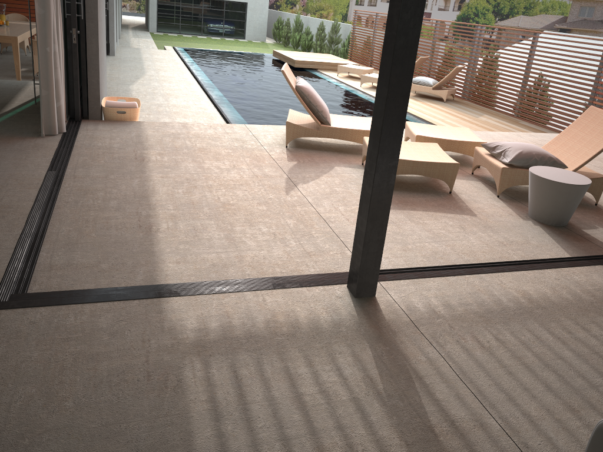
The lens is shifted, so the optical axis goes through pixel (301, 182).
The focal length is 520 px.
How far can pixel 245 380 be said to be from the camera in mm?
2147

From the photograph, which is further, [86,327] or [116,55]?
[116,55]

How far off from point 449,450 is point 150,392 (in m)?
1.15

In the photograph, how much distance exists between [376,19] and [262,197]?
553 inches

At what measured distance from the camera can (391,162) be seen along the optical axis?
2.62m

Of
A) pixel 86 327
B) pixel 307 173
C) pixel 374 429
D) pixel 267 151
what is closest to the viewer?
pixel 374 429

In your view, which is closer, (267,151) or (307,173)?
(307,173)

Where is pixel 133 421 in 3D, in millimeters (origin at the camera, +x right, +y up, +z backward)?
(-610, -866, -1887)

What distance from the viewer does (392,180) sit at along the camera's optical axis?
2.65m

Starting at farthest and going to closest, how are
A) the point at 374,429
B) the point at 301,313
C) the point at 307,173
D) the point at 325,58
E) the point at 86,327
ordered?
1. the point at 325,58
2. the point at 307,173
3. the point at 301,313
4. the point at 86,327
5. the point at 374,429

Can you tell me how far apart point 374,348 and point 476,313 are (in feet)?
2.36

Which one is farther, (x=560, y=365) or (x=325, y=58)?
(x=325, y=58)

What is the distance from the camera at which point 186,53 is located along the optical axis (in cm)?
1556

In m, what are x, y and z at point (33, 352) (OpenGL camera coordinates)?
(-1.12, -0.71, -2.18)

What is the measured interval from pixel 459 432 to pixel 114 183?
10.3 feet

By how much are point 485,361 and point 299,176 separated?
2.67 m

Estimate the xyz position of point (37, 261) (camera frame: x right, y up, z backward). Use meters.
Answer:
(-1.47, -0.44, -2.90)

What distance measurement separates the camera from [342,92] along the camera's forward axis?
11719 millimetres

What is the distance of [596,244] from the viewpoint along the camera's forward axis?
397 centimetres

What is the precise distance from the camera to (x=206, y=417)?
6.36ft

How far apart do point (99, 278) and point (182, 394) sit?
40.7 inches

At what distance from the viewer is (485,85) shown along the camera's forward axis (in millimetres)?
11775

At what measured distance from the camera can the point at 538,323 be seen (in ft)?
9.16
